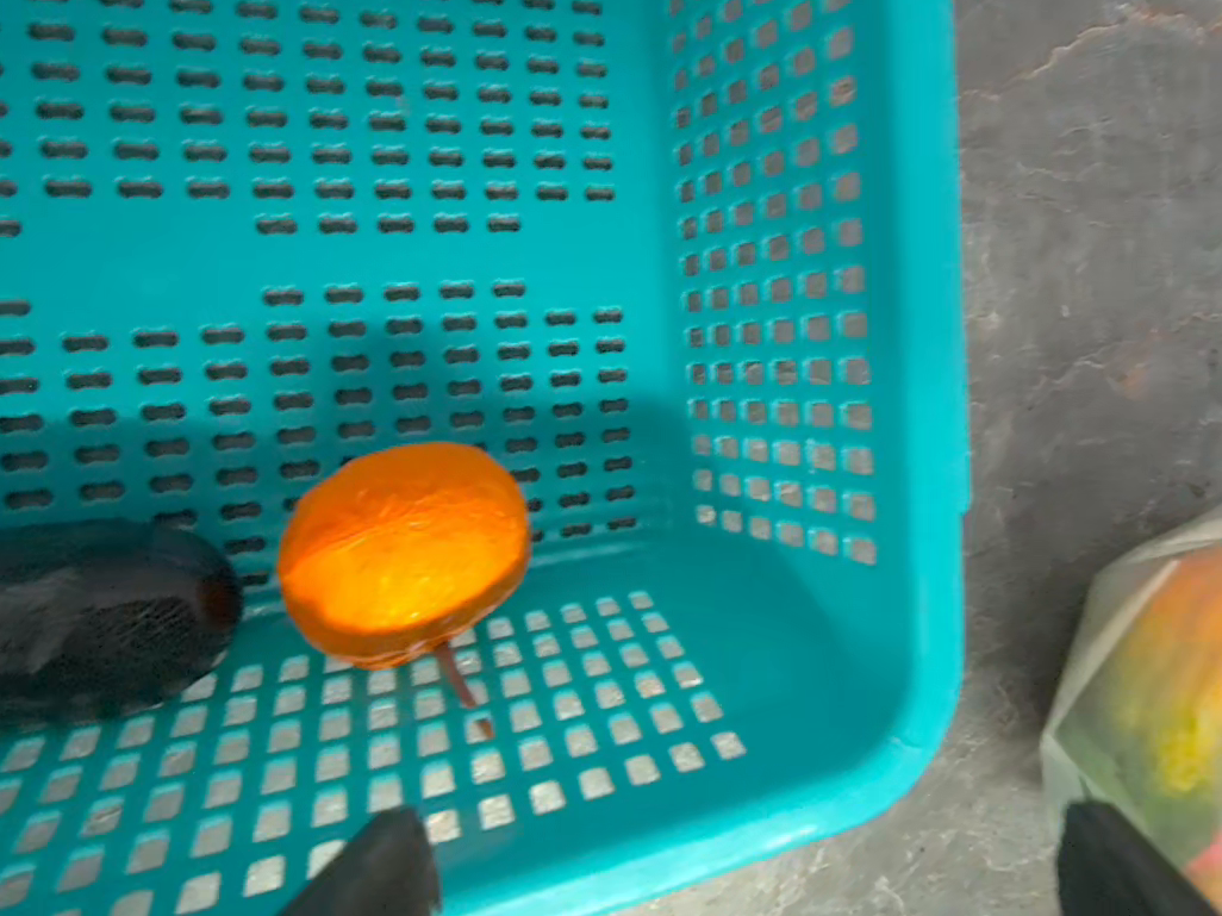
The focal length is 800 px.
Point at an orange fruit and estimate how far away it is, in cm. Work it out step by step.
Pixel: (409, 540)
Edges: (344, 467), (459, 629)
Size in the image = √((459 − 344)² + (629 − 467)²) = 199 px
Physical size ≈ 4.6 cm
Depth = focal length × physical size / size in the image = 800 × 4.6 / 199 = 18.5 cm
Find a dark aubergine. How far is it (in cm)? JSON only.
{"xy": [19, 624], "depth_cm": 17.4}
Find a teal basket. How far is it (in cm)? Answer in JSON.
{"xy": [226, 93], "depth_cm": 21.6}
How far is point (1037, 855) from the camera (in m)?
0.347
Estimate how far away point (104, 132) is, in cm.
20.6
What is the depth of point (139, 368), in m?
0.211
